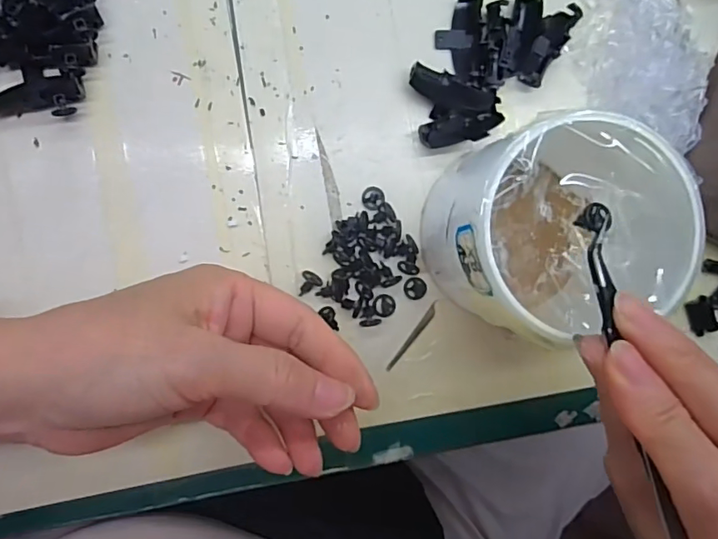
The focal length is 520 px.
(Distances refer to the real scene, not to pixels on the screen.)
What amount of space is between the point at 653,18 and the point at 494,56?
0.283 feet

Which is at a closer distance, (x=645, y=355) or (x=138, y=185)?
(x=645, y=355)

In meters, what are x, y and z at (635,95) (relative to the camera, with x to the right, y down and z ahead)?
(0.134, -0.086, 0.258)

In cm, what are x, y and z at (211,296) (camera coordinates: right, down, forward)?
(-5.6, 0.9, 19.2)

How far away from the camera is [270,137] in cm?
24.0

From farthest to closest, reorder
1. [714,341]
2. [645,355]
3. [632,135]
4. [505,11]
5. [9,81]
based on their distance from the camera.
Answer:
[714,341]
[505,11]
[9,81]
[632,135]
[645,355]

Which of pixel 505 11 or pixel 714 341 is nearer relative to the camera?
pixel 505 11

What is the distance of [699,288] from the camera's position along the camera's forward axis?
0.933 ft

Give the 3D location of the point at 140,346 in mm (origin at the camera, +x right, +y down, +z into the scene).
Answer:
(-70, 24, 162)

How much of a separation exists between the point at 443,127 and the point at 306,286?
101 mm

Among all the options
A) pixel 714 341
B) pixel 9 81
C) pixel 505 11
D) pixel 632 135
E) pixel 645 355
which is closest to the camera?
pixel 645 355

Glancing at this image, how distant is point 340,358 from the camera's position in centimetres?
20.5

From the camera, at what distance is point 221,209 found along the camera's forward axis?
0.781 feet

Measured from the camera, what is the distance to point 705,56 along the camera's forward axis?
0.898ft

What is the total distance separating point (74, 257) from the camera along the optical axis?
230 mm

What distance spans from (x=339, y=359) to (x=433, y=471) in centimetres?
27.0

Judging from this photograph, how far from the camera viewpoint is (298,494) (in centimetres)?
30.2

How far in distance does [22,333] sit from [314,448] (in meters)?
0.109

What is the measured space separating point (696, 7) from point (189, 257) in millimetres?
289

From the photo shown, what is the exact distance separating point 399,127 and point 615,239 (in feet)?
0.353

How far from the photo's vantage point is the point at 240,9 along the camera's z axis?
235mm

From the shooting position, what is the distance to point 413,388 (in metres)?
0.258

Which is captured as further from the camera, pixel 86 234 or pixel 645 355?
pixel 86 234
